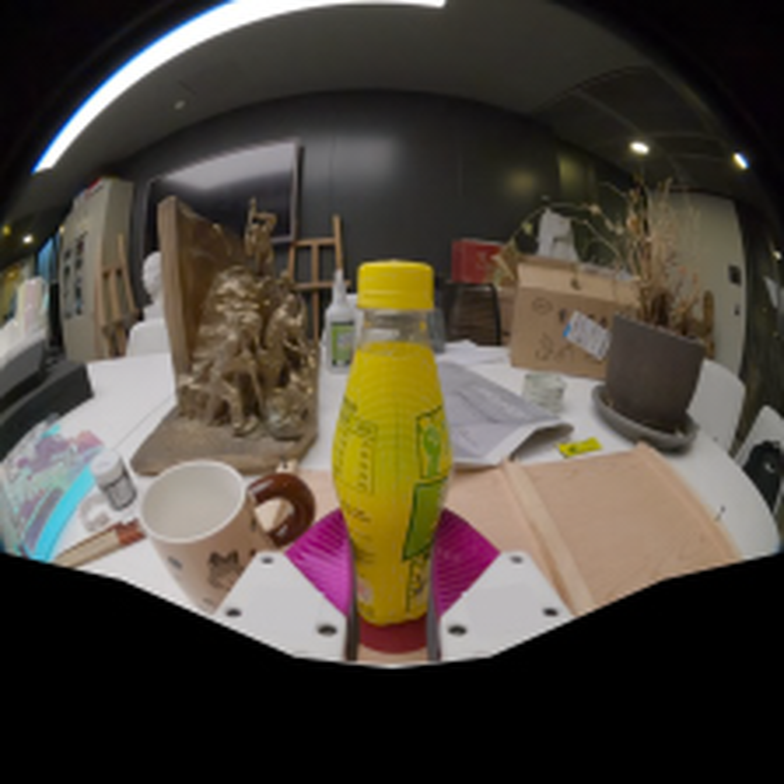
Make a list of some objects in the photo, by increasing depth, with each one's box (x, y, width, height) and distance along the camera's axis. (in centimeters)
beige mug: [140, 462, 175, 150], 19.8 cm
bronze sculpture: [133, 200, 185, 272], 36.7 cm
small white bottle: [326, 270, 28, 104], 64.5 cm
cardboard box: [511, 256, 126, 126], 66.6 cm
red box: [452, 238, 52, 46], 180.8 cm

